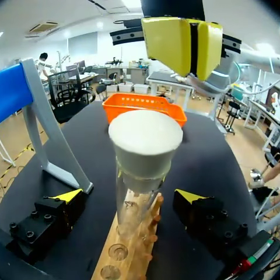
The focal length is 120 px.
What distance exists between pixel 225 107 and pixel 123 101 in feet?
14.769

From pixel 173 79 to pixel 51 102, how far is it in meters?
1.720

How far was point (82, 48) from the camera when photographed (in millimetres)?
4010

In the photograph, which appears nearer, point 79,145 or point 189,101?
point 79,145

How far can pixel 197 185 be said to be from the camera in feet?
0.881

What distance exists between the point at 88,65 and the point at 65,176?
5826mm

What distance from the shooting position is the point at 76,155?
31.2 centimetres

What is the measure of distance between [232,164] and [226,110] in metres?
4.173

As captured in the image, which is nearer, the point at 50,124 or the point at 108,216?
the point at 50,124

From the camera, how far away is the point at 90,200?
218 mm

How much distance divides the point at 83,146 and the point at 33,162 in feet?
0.580

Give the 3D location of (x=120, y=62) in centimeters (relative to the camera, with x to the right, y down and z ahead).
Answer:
(-66.9, -287.7, 389.9)

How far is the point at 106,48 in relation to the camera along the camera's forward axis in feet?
13.019

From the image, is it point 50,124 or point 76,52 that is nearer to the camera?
point 50,124

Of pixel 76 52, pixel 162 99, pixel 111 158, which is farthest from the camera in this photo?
pixel 76 52

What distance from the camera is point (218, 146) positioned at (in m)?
0.410

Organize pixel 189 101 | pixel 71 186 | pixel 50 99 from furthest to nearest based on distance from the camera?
pixel 189 101 → pixel 50 99 → pixel 71 186

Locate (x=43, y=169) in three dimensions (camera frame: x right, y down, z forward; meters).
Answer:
(-0.260, 0.078, 0.251)

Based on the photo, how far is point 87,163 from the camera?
29.5 centimetres

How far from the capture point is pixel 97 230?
0.171 meters

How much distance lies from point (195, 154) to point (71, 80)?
184.5 centimetres

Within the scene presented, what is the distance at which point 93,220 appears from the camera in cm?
18.5

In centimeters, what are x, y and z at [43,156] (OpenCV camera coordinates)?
(-23.3, 3.8, 23.0)
